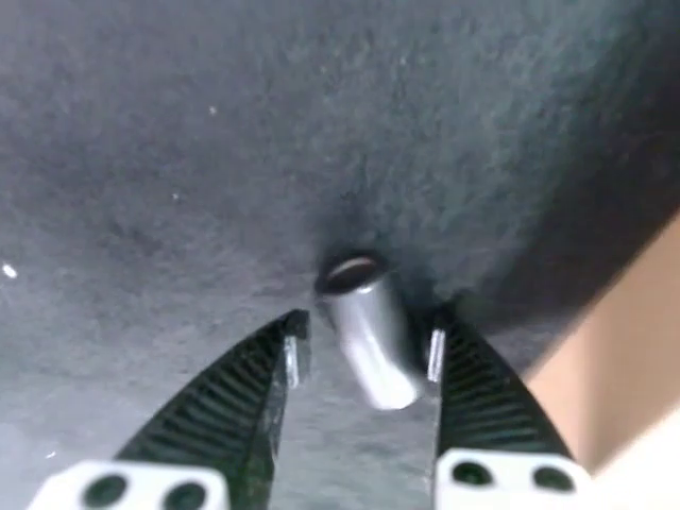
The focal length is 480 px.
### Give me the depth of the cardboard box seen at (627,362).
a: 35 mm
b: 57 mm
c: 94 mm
c

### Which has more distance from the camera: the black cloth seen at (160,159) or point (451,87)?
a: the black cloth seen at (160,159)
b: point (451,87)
a

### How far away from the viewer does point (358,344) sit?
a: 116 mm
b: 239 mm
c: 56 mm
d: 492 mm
a

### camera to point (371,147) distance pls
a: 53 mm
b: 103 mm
b

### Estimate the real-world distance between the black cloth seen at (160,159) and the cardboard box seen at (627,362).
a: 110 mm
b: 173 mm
a

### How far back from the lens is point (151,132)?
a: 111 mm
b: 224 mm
a

